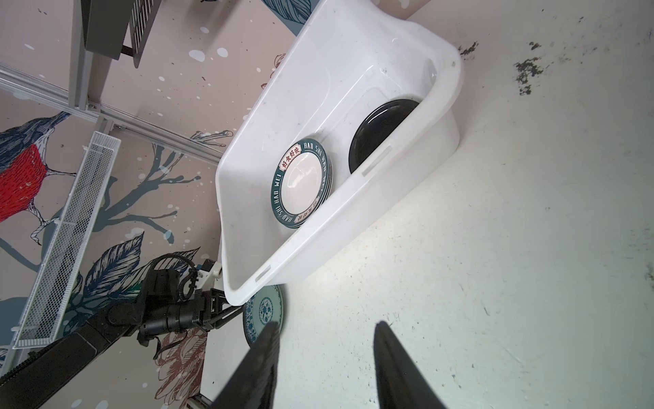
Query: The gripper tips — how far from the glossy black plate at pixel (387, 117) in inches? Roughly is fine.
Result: It measures 14in.
